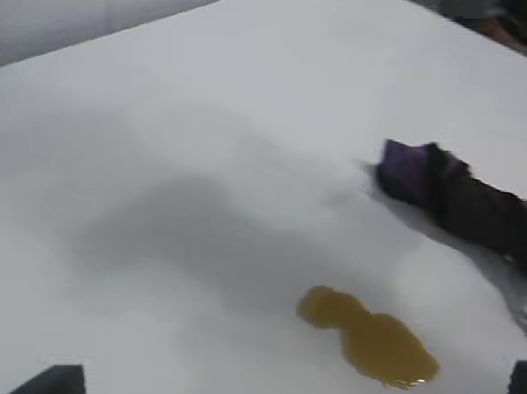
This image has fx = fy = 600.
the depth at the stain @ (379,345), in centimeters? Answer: Approx. 27.6 centimeters
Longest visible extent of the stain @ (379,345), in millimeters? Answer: Approx. 67 millimeters
